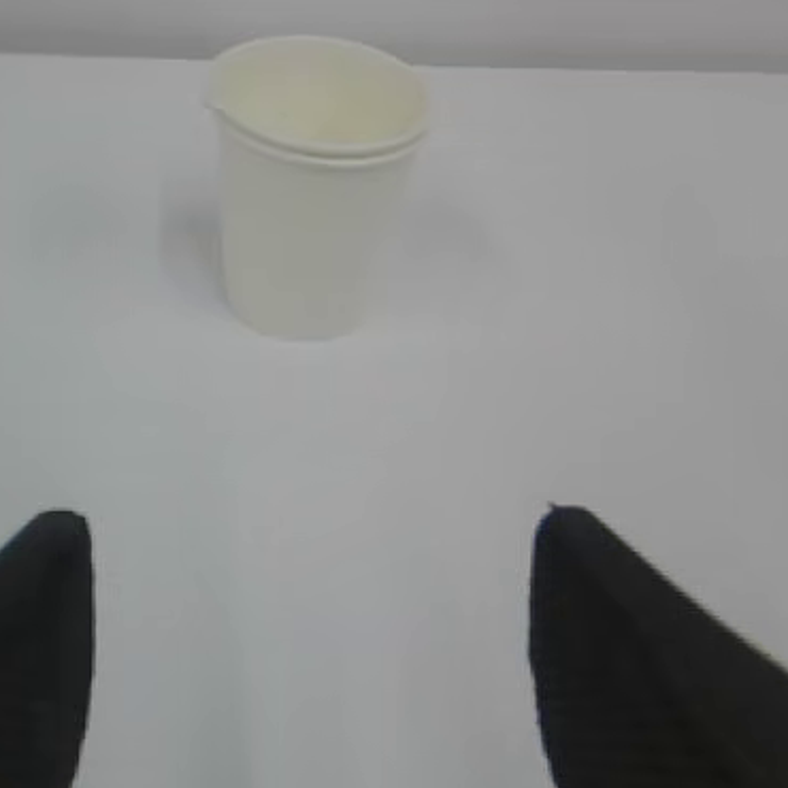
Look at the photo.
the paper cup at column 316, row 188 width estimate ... 6.1 cm
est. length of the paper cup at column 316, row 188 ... 10.3 cm
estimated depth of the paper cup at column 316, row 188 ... 31.7 cm
